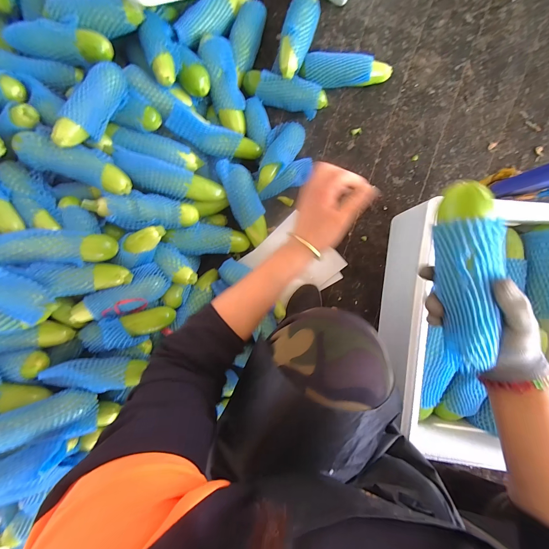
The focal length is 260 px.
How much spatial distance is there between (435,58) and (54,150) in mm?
942

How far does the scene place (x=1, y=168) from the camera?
1.747 ft

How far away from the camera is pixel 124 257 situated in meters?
0.563

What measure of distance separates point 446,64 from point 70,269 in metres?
1.038

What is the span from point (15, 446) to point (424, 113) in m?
1.193

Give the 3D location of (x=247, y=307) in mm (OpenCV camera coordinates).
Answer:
(-38, 46, 355)

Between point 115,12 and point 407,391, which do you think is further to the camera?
point 115,12

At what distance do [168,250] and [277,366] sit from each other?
0.466 metres

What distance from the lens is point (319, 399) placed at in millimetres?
246

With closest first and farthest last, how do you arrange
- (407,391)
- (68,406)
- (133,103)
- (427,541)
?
(427,541) → (407,391) → (68,406) → (133,103)

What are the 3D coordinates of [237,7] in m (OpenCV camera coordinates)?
(-0.094, -0.679, 0.654)

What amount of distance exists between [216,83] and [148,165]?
0.915 ft

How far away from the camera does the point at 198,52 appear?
635 mm

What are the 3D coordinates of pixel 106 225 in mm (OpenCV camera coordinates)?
(-391, -113, 598)

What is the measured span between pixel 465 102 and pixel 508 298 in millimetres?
690

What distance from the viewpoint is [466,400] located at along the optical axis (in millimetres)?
493

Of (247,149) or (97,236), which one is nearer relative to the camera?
(97,236)

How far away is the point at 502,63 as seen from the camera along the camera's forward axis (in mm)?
667

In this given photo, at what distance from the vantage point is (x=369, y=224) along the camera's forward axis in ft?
2.307

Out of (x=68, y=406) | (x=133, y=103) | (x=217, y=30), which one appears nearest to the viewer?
(x=68, y=406)

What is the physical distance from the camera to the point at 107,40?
1.811 feet

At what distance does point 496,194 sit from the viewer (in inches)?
20.10
